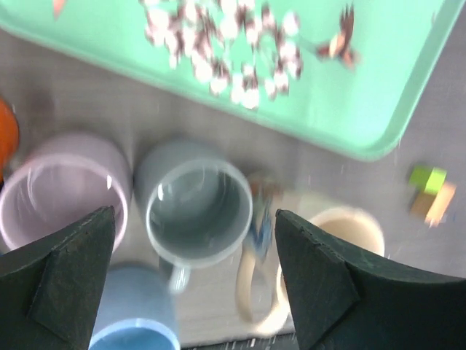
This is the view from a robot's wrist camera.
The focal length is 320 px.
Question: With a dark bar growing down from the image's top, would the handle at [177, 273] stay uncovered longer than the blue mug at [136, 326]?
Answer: no

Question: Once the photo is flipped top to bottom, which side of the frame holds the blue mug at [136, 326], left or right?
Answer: left

